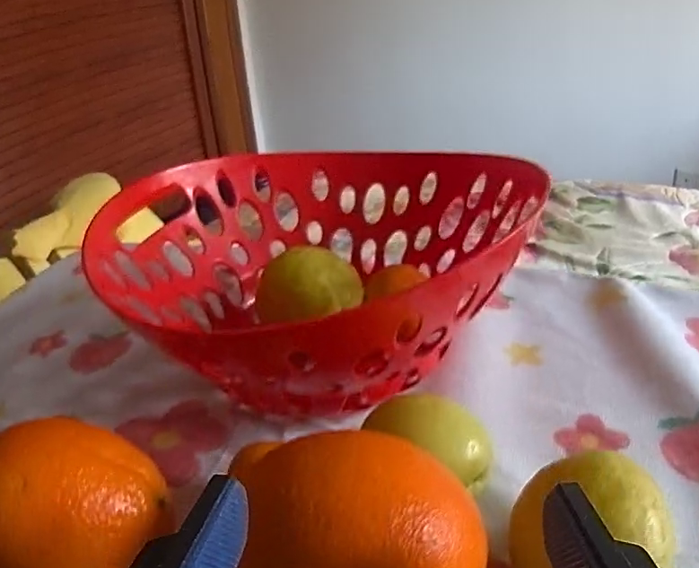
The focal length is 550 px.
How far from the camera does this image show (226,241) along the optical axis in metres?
0.372

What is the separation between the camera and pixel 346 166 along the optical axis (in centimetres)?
39.1

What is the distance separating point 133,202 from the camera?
32.0 centimetres

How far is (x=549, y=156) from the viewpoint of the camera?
6.679ft

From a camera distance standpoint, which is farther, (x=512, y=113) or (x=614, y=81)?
(x=512, y=113)

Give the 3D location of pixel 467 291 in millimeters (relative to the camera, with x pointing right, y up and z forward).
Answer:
(46, -3, 214)

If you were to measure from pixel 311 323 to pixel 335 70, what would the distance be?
2.250 metres

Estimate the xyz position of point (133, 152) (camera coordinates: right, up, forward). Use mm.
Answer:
(-486, 300, 1152)

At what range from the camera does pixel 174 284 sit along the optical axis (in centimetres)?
32.8

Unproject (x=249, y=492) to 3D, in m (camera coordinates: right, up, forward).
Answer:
(-0.030, -0.060, 0.151)

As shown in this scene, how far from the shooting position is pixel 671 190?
1172 millimetres

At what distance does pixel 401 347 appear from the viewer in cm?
22.0

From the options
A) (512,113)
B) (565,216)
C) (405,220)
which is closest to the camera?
(405,220)

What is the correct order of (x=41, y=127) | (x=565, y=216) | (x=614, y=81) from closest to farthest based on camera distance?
1. (x=41, y=127)
2. (x=565, y=216)
3. (x=614, y=81)

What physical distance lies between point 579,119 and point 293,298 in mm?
1960

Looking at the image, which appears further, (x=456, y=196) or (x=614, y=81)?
(x=614, y=81)

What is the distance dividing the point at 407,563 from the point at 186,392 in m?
0.215

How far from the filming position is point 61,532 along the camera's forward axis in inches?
5.93

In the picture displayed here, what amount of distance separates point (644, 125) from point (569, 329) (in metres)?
1.880

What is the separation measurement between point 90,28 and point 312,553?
116.8cm

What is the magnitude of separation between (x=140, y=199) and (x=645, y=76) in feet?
6.468

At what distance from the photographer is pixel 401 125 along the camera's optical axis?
2.242 m

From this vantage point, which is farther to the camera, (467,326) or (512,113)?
(512,113)
